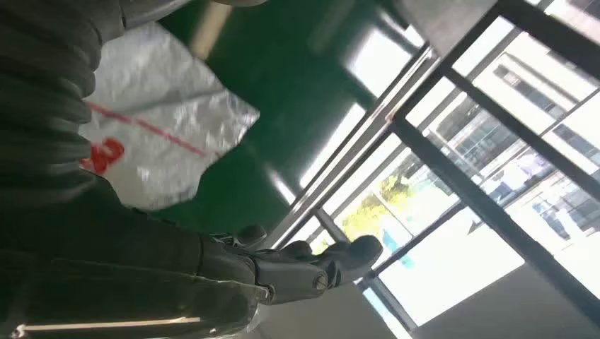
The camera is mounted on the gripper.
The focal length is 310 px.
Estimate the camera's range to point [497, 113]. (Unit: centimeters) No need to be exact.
Approx. 155 cm

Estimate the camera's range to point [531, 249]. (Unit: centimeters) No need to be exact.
Approx. 146 cm

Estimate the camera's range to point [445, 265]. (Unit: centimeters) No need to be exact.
Approx. 166 cm

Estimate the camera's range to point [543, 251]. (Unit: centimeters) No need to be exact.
Approx. 144 cm

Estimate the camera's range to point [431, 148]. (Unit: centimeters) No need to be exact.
Approx. 171 cm

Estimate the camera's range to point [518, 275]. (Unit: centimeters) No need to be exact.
Approx. 147 cm

